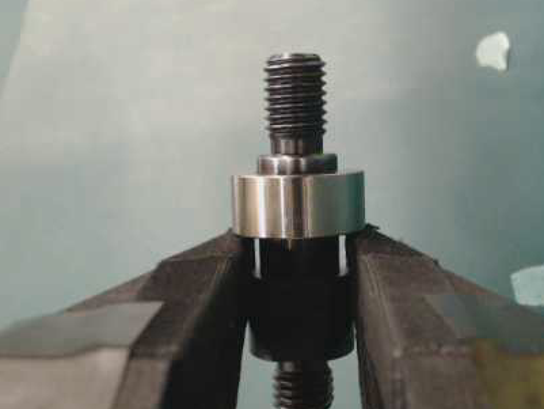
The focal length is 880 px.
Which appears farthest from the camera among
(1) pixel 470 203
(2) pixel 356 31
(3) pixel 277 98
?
(2) pixel 356 31

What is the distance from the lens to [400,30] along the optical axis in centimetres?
29.6

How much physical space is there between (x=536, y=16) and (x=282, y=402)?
7.21 inches

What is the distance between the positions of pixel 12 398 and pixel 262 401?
16.4 centimetres

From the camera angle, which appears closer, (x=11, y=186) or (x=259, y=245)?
(x=259, y=245)

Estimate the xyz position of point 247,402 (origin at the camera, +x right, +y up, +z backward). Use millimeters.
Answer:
(-6, -52, -231)

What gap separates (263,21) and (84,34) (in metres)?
0.07

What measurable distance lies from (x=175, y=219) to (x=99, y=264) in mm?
26

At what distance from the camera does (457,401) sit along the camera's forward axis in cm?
7.2

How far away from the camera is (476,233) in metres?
0.25

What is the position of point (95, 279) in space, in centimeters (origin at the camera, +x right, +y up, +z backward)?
(-5.2, -2.2, -26.3)

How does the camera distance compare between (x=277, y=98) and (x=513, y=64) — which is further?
(x=513, y=64)

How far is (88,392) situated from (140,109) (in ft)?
0.77

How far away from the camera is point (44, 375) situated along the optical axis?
74mm

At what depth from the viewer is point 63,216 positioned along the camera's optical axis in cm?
27.9

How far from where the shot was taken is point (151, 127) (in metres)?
0.29

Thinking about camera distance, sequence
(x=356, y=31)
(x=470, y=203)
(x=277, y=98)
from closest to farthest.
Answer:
(x=277, y=98), (x=470, y=203), (x=356, y=31)

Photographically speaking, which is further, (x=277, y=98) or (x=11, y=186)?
(x=11, y=186)

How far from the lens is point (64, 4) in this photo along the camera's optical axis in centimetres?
33.8

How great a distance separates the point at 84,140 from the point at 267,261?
157mm

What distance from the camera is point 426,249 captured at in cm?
24.5

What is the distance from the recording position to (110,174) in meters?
0.28

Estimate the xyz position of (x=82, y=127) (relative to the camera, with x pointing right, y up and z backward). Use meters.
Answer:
(-0.063, 0.026, -0.300)
